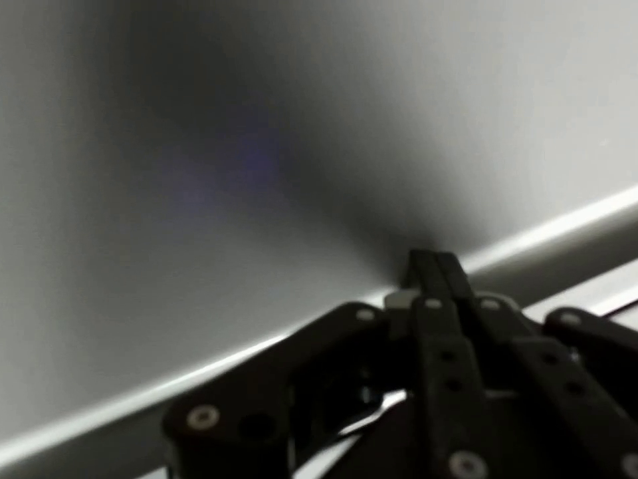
From where this photo was taken, how far away is the spot at pixel (528,332)? Give it in inches.
Answer:
The depth is 4.4 inches.
Which one is more distant from the lens: the spot at pixel (239,389) or the spot at pixel (394,123)?
Answer:
The spot at pixel (394,123) is deeper.
Compared with the spot at pixel (2,339), is the spot at pixel (337,340) closer to the camera?
Answer:
yes
What's the distance to the spot at pixel (86,287) from the camera position? Give it in inches.
Answer:
I'd estimate 7.0 inches.
Could you check if the spot at pixel (425,153) is closer to the camera than 9.9 inches?
Answer:
yes
